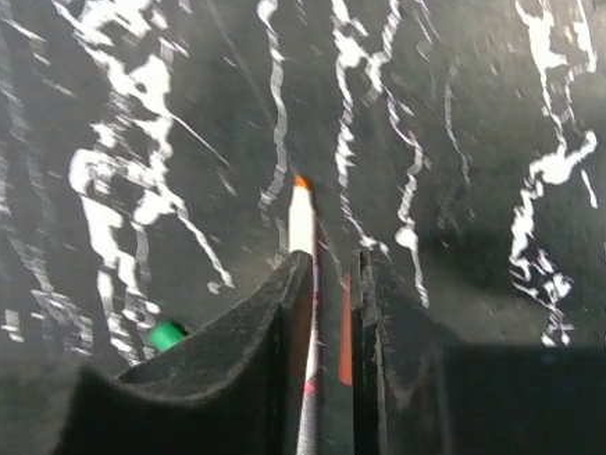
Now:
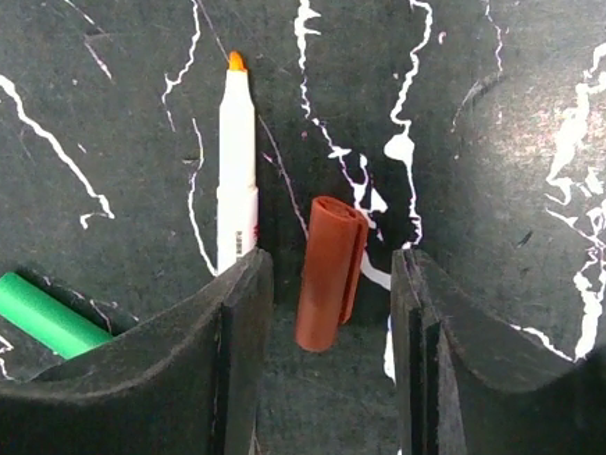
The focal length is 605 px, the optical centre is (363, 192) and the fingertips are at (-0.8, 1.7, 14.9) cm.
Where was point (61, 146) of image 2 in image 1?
[203, 238]
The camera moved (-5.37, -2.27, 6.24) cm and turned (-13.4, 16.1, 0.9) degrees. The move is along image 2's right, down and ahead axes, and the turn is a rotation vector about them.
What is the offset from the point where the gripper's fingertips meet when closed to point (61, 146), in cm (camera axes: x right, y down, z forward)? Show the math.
In image 1: (203, 238)
Lens distortion: small
Without the rotation = (203, 238) rotated by (13.4, -16.1, -0.9) degrees = (-3, 96)
Disparity in x = -3 − 61 = -64 px
Pixels from centre = -3 − 363 = -366 px
Depth = (focal length × move right − pixels from centre × move ahead) / disparity = (605 × (-5.37) − (-366) × 6.24) / (-64) = (-3248.85 − (-2283.84)) / (-64) = -965.01 / (-64) = 15.1 cm
Right of the camera = (x − centre x) × depth / focal length = (61 − 363) × 15.1 / 605 = -7.5 cm
Down from the camera = (y − centre y) × depth / focal length = (146 − 192) × 15.1 / 605 = -1.1 cm
From the fingertips = (right, down, depth) − fingertips = (-7.5, -1.1, 15.1) − (-0.8, 1.7, 14.9) = (-6.7, -2.8, 0.2) cm
Between the fingers? no
